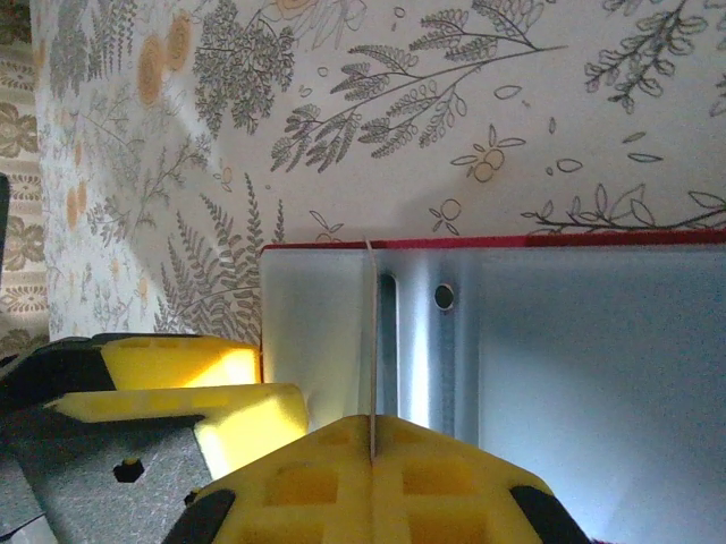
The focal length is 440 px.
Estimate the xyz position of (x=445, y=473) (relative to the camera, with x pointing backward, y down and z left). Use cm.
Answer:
(-7.1, 3.3, -1.3)

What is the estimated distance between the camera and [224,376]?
167mm

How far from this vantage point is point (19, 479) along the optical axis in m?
0.09

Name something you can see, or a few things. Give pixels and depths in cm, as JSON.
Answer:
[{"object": "thin card", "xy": [374, 340], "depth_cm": 12.7}]

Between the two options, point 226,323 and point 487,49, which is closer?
point 487,49

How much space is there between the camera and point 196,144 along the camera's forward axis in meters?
0.22

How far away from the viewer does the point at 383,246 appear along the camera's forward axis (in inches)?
5.18

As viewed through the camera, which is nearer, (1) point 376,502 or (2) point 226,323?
(1) point 376,502

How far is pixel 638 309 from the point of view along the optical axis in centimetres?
8.2

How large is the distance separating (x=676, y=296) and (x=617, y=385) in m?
0.02

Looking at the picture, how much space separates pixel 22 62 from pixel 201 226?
21.85 inches

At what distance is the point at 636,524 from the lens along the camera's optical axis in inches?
3.34

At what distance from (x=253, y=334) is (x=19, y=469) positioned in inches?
3.91

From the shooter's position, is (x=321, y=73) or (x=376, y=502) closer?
(x=376, y=502)

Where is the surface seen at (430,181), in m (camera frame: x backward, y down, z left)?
(-0.119, -0.024, -0.017)

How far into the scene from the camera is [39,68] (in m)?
0.49

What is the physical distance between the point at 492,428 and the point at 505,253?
4.2 cm

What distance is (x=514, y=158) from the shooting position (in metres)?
0.10
